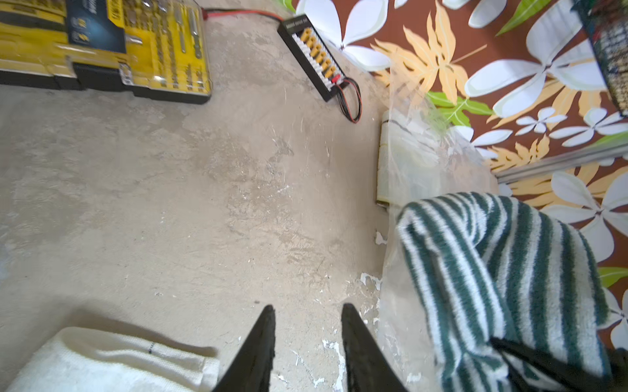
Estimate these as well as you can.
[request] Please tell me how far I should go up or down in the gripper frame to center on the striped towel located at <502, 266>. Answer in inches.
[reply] 2.2 in down
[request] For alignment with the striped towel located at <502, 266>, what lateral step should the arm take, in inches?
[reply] 6.7 in right
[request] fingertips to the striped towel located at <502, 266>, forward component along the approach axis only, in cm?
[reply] 8.4 cm
